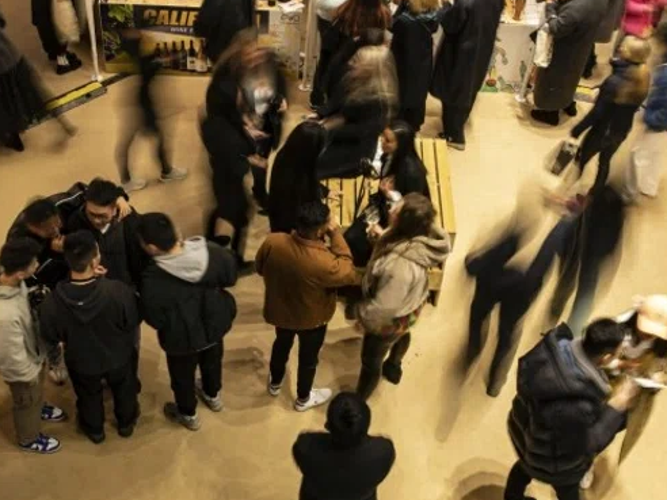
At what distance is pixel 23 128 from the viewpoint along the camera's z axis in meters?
6.91

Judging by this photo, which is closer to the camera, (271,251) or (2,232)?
(271,251)

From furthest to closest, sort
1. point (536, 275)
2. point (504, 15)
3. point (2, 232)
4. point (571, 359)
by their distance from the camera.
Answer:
point (504, 15)
point (2, 232)
point (536, 275)
point (571, 359)

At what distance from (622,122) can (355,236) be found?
2075 millimetres

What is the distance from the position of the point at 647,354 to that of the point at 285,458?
1.93 m

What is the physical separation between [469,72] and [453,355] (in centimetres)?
218

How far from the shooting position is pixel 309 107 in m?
7.80

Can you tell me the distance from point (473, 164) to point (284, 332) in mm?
2710

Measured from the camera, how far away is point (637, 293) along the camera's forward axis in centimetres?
646

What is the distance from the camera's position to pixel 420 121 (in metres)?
7.27

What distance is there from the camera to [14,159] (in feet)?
22.7

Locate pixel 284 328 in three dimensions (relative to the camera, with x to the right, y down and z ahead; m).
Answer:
(-0.26, 0.40, 5.14)

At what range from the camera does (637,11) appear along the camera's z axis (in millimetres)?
7360

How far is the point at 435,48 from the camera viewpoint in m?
7.26

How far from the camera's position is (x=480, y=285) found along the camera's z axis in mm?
5443

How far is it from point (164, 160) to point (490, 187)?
2314mm

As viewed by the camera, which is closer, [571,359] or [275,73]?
[571,359]

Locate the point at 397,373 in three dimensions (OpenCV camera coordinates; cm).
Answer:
(36, 70, 574)

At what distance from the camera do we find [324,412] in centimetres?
564

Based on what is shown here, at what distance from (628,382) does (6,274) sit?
2.78 meters

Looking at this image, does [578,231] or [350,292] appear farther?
[578,231]

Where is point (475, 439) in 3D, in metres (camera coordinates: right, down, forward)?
(0.77, 1.03, 5.56)

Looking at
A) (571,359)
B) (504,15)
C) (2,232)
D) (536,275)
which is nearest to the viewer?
(571,359)
